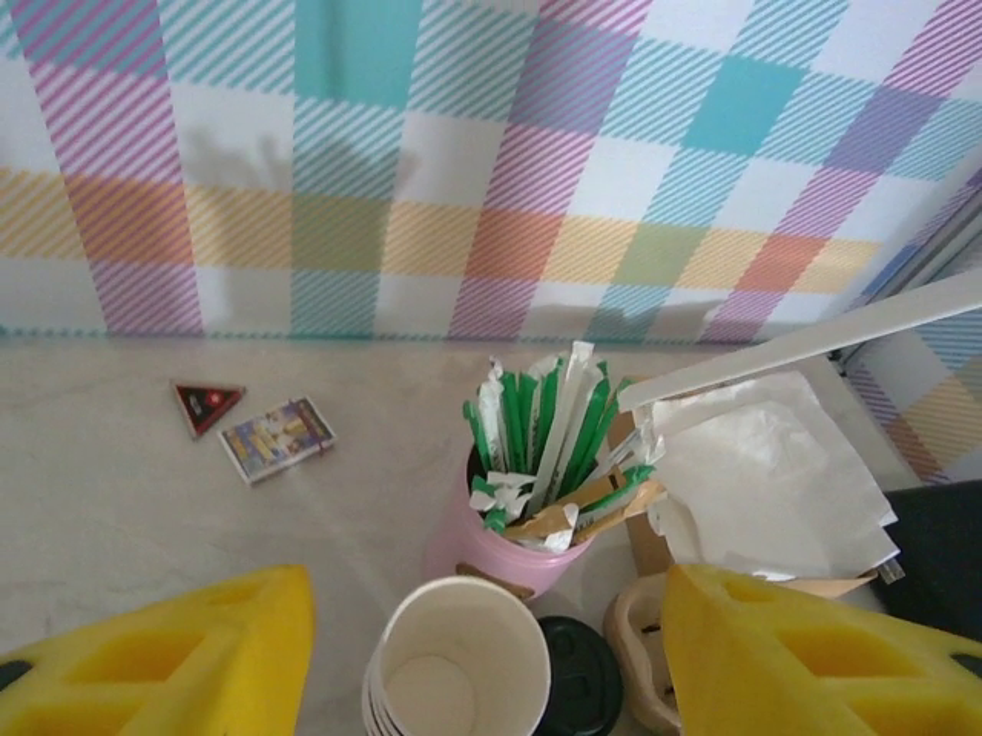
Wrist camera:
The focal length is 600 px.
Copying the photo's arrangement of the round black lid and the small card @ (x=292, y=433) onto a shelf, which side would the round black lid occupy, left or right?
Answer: Right.
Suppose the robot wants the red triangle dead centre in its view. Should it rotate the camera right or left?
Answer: Left.
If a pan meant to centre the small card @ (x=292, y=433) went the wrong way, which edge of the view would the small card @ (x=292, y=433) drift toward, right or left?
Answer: Left.
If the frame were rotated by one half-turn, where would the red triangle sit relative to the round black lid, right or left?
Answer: Right.
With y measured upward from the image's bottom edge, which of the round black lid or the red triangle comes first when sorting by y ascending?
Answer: The round black lid.
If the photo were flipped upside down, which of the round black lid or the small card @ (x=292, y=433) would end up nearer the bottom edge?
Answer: The small card.
